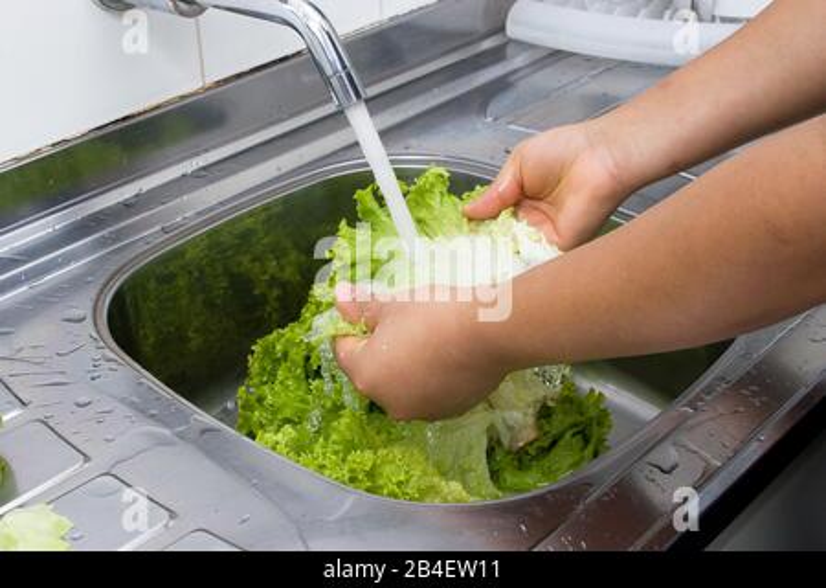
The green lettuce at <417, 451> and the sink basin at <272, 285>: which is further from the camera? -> The sink basin is further.
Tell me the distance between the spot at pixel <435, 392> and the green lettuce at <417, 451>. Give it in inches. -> My estimate is 3.5 inches.
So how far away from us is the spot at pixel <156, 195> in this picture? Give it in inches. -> Approximately 48.5 inches.
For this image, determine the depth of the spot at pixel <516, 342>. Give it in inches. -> Around 36.8 inches.
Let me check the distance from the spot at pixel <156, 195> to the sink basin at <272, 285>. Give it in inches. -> Looks like 4.8 inches.
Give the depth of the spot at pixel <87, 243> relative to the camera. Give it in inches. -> Maybe 46.1 inches.
